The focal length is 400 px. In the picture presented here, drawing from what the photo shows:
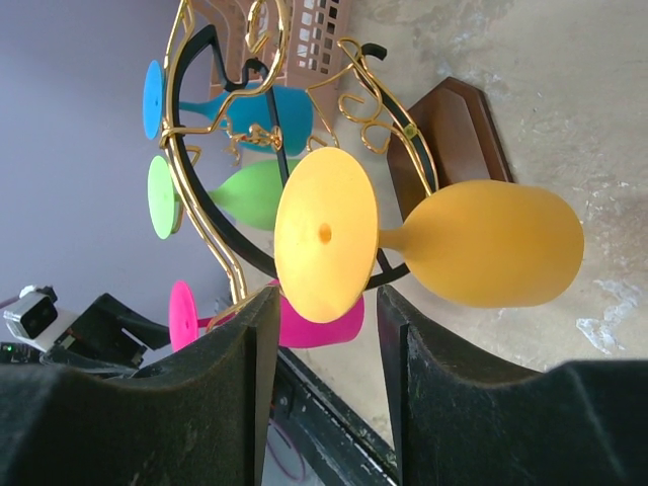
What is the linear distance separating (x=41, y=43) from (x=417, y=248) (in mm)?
798

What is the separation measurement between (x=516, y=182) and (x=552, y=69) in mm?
100

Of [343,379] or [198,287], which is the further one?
[198,287]

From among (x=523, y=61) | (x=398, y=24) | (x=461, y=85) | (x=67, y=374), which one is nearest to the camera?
(x=67, y=374)

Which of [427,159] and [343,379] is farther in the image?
[343,379]

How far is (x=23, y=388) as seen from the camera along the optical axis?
0.110 ft

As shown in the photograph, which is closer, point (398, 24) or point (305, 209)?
point (305, 209)

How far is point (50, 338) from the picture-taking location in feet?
1.54

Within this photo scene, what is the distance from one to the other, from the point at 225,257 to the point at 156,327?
0.29m

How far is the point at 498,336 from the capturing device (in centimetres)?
38.5

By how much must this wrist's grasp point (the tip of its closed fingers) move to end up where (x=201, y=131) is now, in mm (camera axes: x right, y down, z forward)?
(-88, -97, 126)

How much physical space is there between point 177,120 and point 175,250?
2.216ft

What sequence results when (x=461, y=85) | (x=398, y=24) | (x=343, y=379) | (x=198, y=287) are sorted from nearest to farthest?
1. (x=461, y=85)
2. (x=398, y=24)
3. (x=343, y=379)
4. (x=198, y=287)

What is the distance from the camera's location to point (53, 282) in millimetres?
780

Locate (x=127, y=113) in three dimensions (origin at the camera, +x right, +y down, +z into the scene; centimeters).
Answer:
(-40.1, -26.5, 77.6)

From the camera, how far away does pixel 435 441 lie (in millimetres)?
66

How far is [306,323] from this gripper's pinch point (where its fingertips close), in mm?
222

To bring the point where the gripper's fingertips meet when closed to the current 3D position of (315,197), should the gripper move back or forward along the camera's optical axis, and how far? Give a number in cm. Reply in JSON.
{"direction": "forward", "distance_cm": 3.6}

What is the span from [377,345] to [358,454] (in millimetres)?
165

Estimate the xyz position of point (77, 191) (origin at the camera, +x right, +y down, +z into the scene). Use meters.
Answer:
(-0.491, -0.110, 0.763)

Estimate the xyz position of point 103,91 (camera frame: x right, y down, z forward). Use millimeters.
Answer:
(-430, -297, 745)

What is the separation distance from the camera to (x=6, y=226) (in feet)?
2.35

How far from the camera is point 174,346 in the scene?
0.35 m

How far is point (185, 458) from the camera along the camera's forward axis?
0.196 ft

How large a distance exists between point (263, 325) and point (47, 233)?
83.3cm

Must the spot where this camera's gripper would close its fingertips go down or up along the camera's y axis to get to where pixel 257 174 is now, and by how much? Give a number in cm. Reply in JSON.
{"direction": "up", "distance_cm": 9.0}

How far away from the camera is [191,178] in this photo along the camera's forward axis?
0.884ft
